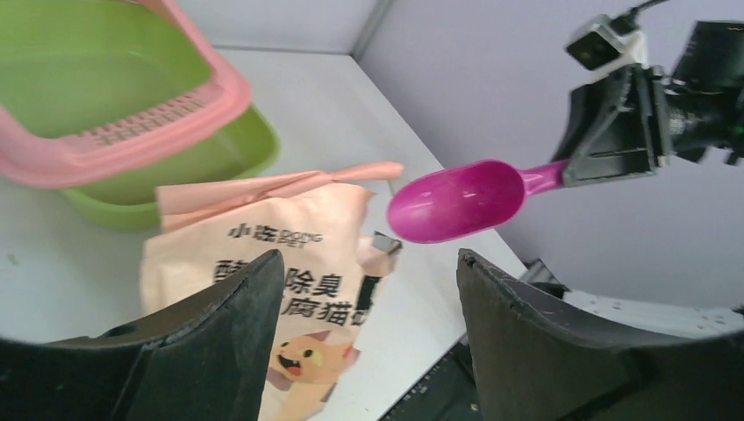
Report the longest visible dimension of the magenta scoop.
~156mm

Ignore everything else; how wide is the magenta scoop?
~56mm

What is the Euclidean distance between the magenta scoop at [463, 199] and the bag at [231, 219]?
~182mm

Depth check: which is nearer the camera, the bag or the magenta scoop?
the bag

